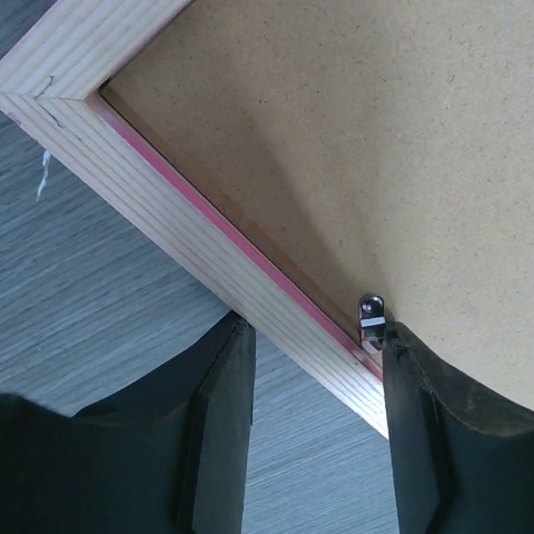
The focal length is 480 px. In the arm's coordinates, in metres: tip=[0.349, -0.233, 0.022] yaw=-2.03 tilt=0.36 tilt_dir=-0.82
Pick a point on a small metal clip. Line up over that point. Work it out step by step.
Small metal clip: at (371, 303)
Going straight down, the gripper lands at: (321, 316)
Offset right in the image ≈ 0.016 m
Offset up in the image ≈ 0.002 m
Image right, in the arm's axes = (cos(yaw), sin(yaw)) = (cos(-2.03), sin(-2.03)) = (-0.443, -0.896)
Image up, in the arm's axes = (-sin(yaw), cos(yaw)) = (0.896, -0.443)
Move = offset right · image right + offset up · image up = 0.016 · (-0.443, -0.896) + 0.002 · (0.896, -0.443) = (-0.005, -0.015) m
New position = tip + move = (0.349, -0.233) + (-0.005, -0.015) = (0.344, -0.248) m
Length of the move = √((-0.005)² + (-0.015)²) = 0.016 m
Lined up before moving (within 0.02 m)? 0.016 < 0.02, so yes
